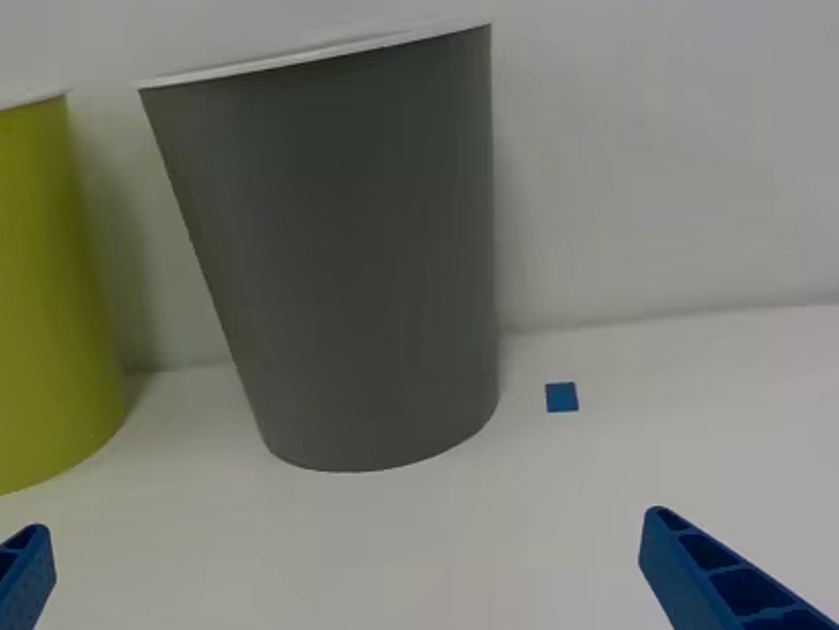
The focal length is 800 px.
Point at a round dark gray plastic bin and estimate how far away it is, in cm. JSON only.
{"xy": [346, 240], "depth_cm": 39.0}
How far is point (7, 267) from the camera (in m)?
0.456
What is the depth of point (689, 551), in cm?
13.7
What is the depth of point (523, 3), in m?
0.507
